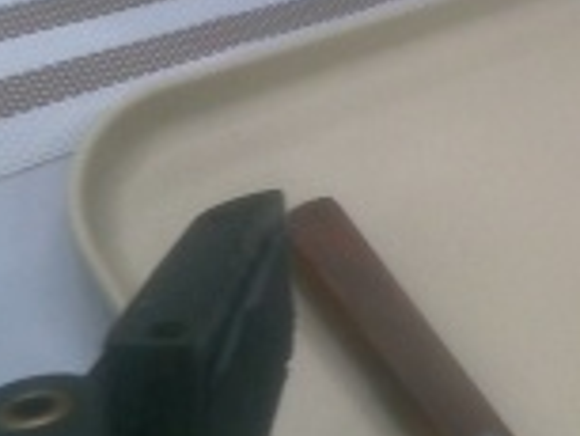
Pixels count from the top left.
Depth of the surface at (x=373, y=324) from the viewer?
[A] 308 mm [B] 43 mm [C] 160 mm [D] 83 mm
C

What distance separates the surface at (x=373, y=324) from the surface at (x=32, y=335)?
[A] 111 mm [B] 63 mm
B

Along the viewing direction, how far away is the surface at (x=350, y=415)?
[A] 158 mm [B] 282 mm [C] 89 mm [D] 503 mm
A

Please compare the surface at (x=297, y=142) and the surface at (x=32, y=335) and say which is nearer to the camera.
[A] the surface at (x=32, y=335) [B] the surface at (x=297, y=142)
A

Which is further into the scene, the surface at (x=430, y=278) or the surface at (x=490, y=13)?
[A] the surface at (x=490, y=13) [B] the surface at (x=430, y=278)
A

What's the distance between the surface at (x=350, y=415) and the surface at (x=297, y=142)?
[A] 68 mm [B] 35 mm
A

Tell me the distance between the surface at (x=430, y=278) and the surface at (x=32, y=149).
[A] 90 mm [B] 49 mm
A

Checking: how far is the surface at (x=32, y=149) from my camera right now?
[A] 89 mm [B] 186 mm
B

